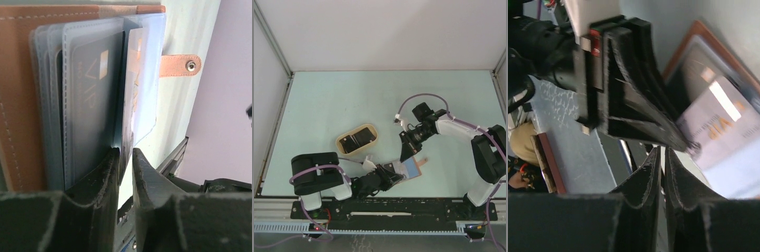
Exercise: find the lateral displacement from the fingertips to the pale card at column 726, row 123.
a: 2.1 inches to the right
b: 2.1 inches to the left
a
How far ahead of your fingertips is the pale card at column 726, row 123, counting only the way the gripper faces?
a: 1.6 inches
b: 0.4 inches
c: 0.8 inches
a
